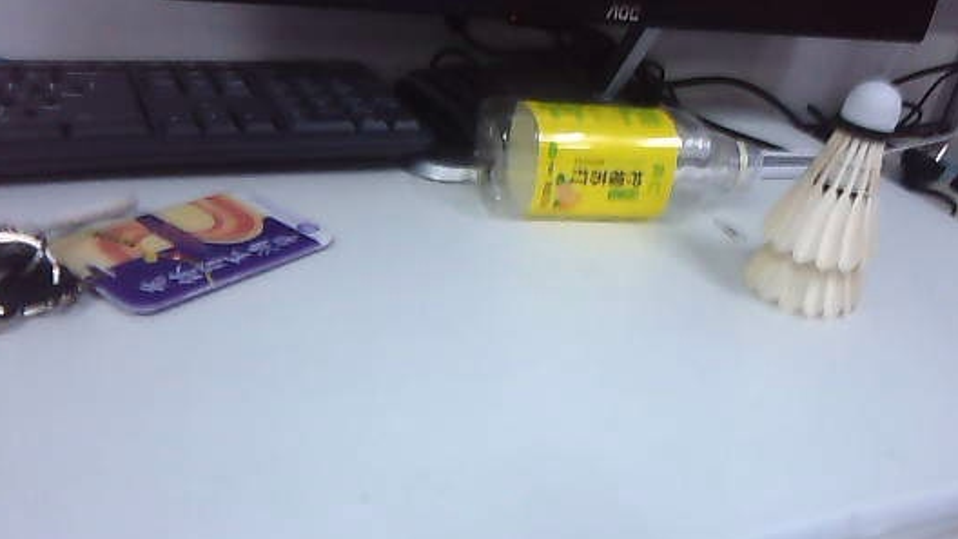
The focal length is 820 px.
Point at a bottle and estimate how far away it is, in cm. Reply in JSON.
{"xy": [557, 160], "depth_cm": 44.5}
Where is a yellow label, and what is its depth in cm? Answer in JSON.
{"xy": [606, 164], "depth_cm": 45.5}
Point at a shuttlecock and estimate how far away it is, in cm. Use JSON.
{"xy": [815, 251], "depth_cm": 41.0}
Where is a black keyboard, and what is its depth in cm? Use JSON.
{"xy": [29, 120], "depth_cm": 40.6}
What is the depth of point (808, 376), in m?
0.383
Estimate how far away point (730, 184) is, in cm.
51.2
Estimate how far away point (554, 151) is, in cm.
44.2
